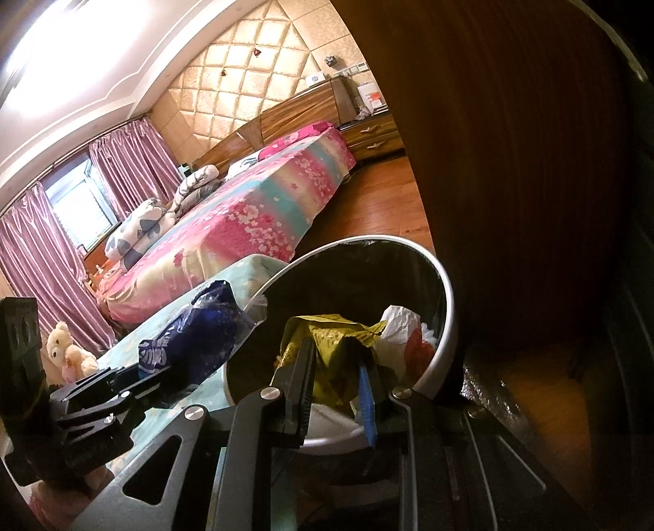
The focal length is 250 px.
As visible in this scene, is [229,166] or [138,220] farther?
[229,166]

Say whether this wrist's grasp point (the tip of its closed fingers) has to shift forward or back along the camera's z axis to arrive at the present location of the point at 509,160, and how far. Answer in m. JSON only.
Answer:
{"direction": "forward", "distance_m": 0.102}

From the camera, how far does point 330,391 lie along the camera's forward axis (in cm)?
10.8

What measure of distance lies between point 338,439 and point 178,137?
3.40 m

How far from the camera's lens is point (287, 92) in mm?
1806

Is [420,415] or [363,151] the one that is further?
[363,151]

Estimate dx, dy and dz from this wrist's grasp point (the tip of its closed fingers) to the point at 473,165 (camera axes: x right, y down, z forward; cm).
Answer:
(17.6, -18.2, 12.2)

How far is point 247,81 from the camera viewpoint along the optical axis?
1.76 metres

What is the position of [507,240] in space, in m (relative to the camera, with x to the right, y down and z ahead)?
(0.256, -0.061, 0.297)

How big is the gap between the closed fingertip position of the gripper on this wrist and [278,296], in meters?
0.12

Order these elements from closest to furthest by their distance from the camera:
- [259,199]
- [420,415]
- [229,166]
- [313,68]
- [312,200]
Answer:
1. [420,415]
2. [259,199]
3. [312,200]
4. [313,68]
5. [229,166]

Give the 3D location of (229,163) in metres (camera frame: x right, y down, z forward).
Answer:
(-1.067, -1.271, 2.320)

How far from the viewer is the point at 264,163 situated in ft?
4.72

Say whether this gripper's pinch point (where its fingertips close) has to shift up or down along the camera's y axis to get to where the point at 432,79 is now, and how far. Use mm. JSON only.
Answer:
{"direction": "up", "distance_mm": 269}

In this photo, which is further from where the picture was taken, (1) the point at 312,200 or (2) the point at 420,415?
(1) the point at 312,200

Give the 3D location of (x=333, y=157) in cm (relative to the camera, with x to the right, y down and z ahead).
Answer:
(2.0, -83.7, 155.1)

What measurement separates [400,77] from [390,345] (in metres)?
0.28

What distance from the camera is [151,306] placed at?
0.94 metres

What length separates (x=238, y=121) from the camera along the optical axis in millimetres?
2086

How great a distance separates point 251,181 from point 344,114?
4.084 ft

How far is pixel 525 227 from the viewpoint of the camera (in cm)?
27.6

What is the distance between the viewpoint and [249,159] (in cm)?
205.6

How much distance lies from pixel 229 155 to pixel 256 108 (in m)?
0.58

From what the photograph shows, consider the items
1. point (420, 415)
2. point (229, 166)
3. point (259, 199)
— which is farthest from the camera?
point (229, 166)

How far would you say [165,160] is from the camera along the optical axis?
2365mm

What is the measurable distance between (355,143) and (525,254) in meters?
1.83

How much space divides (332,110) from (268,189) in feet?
4.41
